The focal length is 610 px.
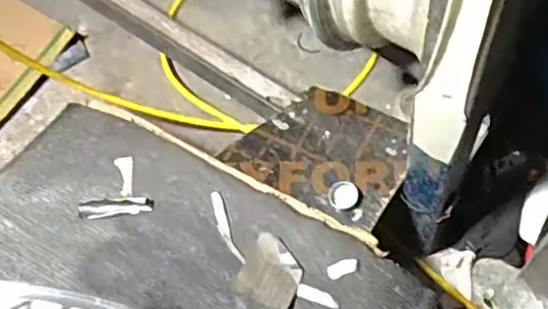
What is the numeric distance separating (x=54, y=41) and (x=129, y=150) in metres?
0.395

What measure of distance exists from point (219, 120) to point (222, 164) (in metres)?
0.211

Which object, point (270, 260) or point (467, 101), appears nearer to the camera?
point (467, 101)

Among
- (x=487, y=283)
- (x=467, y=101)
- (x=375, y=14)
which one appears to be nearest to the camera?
(x=467, y=101)

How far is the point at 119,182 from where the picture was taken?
2.172ft

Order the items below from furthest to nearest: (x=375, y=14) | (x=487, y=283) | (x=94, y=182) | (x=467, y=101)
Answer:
1. (x=487, y=283)
2. (x=94, y=182)
3. (x=375, y=14)
4. (x=467, y=101)

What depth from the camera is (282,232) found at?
0.607 metres

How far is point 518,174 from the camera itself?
0.699 metres

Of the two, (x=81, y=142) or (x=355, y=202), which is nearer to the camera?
(x=355, y=202)

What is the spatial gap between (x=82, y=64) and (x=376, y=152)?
0.546m

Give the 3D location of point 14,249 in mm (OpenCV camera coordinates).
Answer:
(-259, 98, 645)

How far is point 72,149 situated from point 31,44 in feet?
1.152

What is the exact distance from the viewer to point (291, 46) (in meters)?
0.966

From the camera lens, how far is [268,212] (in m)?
0.619

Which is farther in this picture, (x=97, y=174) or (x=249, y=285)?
(x=97, y=174)

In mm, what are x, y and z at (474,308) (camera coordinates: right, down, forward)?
(250, 192, 724)

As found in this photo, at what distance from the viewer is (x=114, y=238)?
63.5 centimetres

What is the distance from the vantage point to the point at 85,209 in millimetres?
651

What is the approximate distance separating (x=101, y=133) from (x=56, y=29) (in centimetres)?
37.9

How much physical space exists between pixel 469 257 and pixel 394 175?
0.197 m

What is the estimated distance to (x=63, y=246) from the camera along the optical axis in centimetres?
63.6

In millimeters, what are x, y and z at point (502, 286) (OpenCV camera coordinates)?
(291, 167, 736)

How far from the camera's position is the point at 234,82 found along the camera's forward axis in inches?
29.56
